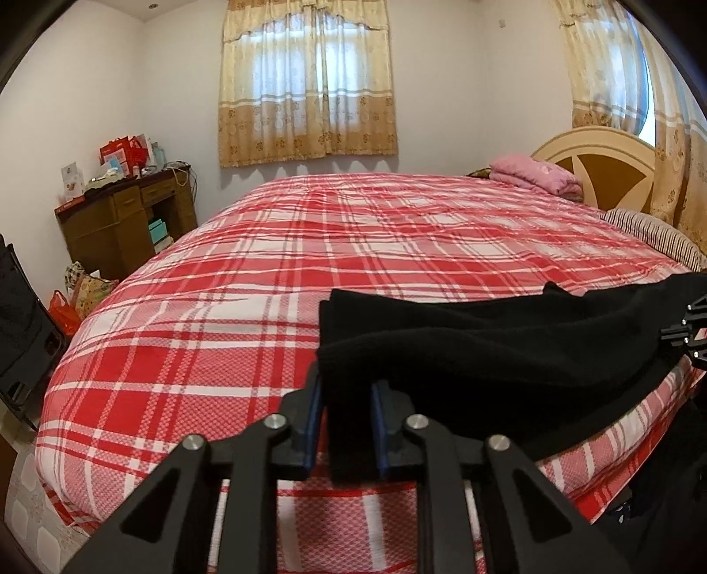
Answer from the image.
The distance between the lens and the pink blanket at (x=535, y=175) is one hundred seven centimetres.
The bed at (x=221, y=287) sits twenty-two centimetres from the camera.
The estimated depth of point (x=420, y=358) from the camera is eleven centimetres.
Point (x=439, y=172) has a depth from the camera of two hundred eight centimetres.
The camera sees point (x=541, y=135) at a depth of one hundred twenty-seven centimetres.
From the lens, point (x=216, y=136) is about one hundred seventy-one centimetres away.
